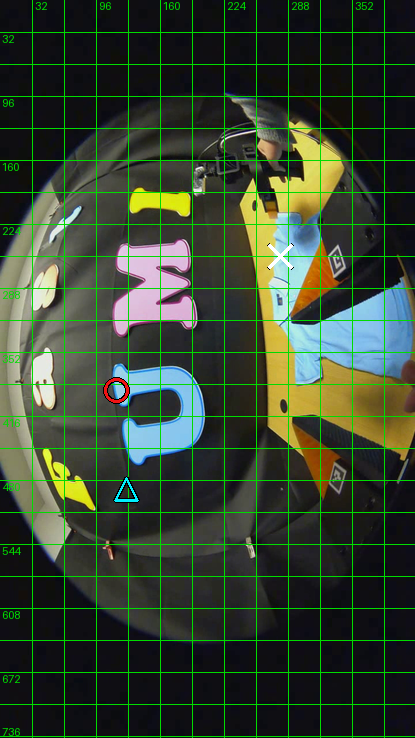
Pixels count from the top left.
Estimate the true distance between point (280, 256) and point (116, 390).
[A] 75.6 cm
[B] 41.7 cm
A
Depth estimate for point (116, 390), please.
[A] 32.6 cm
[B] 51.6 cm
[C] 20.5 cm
B
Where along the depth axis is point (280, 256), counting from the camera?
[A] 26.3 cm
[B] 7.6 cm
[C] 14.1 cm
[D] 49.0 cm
D
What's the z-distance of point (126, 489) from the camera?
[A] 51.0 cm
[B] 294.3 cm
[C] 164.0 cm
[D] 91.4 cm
A
